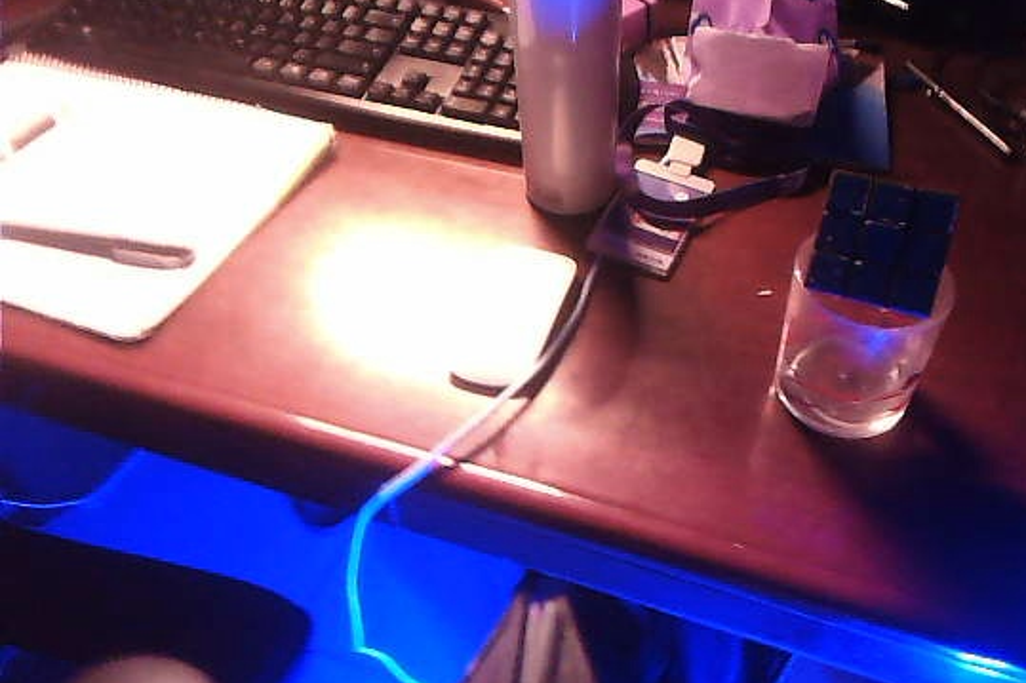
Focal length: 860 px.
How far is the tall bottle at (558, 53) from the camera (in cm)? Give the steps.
True span ≈ 6.1 cm
Opposite edges: (516, 53), (617, 53)
Span in the image = 617 − 516 = 101 px
Depth = focal length × true span ÷ span in the image = 860 × 6.1 ÷ 101 = 51.9 cm
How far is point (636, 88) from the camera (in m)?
0.69
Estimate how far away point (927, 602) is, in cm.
40.6
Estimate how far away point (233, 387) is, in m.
0.49
